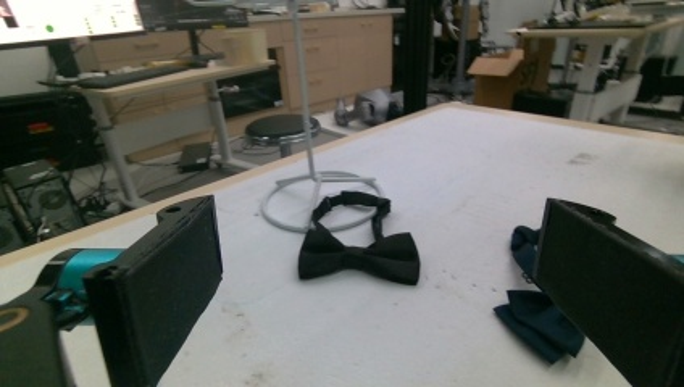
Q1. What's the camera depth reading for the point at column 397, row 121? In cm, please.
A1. 71.3

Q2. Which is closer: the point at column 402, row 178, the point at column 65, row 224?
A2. point at column 402, row 178

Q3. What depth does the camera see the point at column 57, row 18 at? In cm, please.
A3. 128.7

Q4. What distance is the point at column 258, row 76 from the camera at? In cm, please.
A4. 279.5

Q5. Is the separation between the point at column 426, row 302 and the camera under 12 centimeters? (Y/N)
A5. N.

